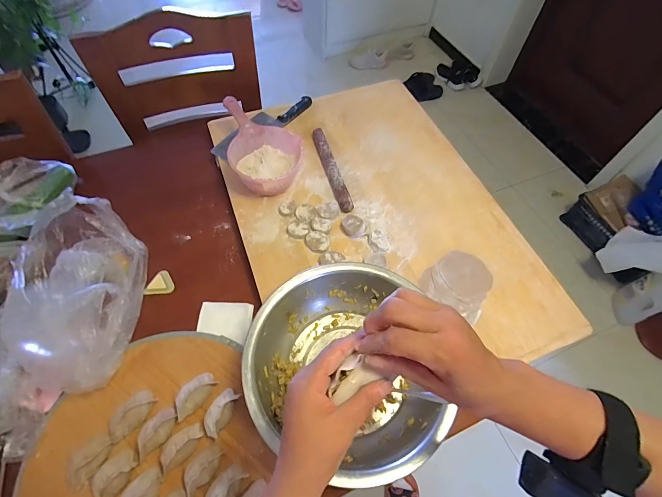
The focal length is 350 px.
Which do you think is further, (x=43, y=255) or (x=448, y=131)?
(x=448, y=131)

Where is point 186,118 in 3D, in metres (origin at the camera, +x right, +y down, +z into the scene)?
(-0.445, -0.402, 1.067)

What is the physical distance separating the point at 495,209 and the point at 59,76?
2.37 meters

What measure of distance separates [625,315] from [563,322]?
3.565 ft

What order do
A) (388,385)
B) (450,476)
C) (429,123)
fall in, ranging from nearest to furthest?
(388,385) < (429,123) < (450,476)

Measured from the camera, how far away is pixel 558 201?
178.6 centimetres

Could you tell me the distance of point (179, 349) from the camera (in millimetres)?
614

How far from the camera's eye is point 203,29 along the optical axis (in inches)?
36.03

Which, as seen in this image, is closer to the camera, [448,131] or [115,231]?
[115,231]

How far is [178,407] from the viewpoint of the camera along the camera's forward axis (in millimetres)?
542

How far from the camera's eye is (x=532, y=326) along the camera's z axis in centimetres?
62.0

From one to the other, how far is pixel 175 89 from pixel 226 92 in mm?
143

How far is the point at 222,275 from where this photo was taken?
701mm

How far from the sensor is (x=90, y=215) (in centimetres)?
63.7

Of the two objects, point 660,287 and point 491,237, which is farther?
point 660,287

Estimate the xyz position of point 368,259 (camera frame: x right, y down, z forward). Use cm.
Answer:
(7.4, 2.1, 67.9)

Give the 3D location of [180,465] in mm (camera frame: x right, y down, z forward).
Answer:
(-224, 324, 516)

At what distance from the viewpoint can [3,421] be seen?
0.52m

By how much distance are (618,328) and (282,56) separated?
241.0cm

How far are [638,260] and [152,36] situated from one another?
1765 millimetres

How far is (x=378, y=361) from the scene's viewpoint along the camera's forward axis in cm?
27.8

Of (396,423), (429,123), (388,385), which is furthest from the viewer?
(429,123)

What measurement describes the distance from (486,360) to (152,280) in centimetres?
63.1
